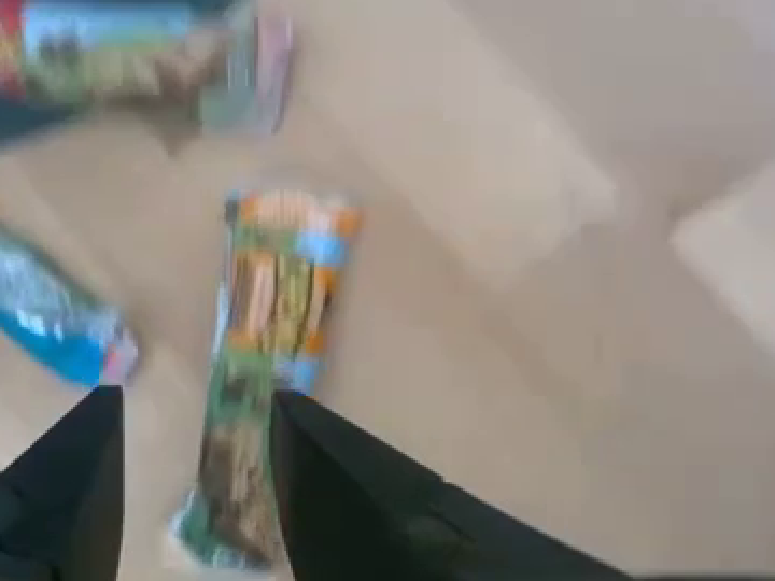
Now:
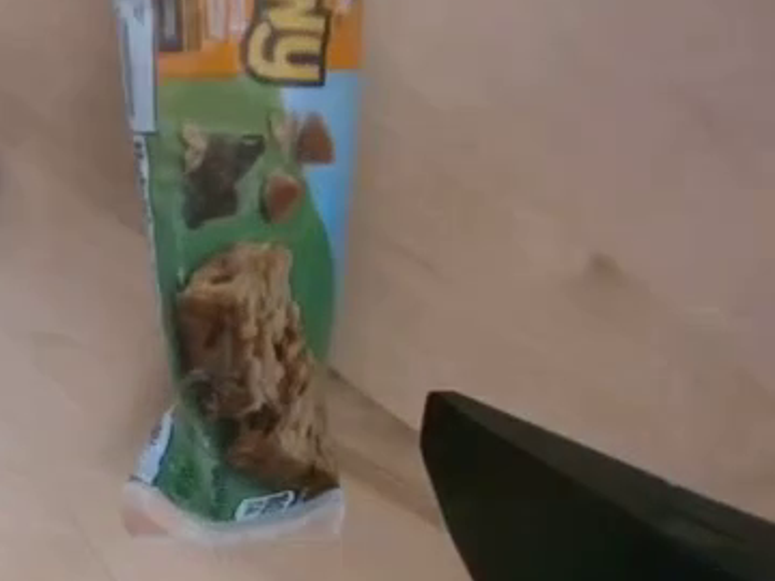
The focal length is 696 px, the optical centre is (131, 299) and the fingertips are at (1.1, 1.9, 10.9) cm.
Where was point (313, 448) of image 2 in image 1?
[259, 536]
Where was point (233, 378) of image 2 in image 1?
[224, 481]
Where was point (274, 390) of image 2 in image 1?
[243, 495]
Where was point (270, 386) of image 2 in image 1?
[241, 492]
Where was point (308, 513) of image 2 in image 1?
[251, 578]
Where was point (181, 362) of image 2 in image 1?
[202, 466]
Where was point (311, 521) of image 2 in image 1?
out of view
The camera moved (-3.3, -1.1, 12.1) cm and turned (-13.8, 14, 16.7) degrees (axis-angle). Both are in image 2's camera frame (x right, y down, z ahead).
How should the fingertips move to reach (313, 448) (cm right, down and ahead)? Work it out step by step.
In image 1: (259, 536)
Lens distortion: small
With the camera's turn undone = (259, 536) rotated by (13.8, -14, -16.7) degrees = (122, 339)
Disparity in x = 122 − 313 = -191 px
Pixels from centre = 122 − 131 = -9 px
Depth = (focal length × move right − pixels from centre × move ahead) / disparity = (696 × (-3.3) − (-9) × 12.1) / (-191) = (-2296.8 − (-108.9)) / (-191) = -2187.9 / (-191) = 11.5 cm
Right of the camera = (x − centre x) × depth / focal length = (313 − 131) × 11.5 / 696 = 3.0 cm
Down from the camera = (y − centre y) × depth / focal length = (448 − 299) × 11.5 / 696 = 2.5 cm
Offset = (right, down, depth) − fingertips = (3.0, 2.5, 11.5) − (1.1, 1.9, 10.9) = (1.9, 0.6, 0.6) cm
Between the fingers? yes
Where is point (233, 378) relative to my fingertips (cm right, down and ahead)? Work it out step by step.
In image 1: (224, 481)
Lens distortion: small
With the camera's turn undone = (224, 481) rotated by (13.8, -14, -16.7) degrees = (77, 302)
Disparity in x = 77 − 233 = -156 px
Pixels from centre = 77 − 131 = -54 px
Depth = (focal length × move right − pixels from centre × move ahead) / disparity = (696 × (-3.3) − (-54) × 12.1) / (-156) = (-2296.8 − (-653.4)) / (-156) = -1643.4 / (-156) = 10.5 cm
Right of the camera = (x − centre x) × depth / focal length = (233 − 131) × 10.5 / 696 = 1.5 cm
Down from the camera = (y − centre y) × depth / focal length = (378 − 299) × 10.5 / 696 = 1.2 cm
Offset = (right, down, depth) − fingertips = (1.5, 1.2, 10.5) − (1.1, 1.9, 10.9) = (0.4, -0.7, -0.4) cm
Between the fingers? yes
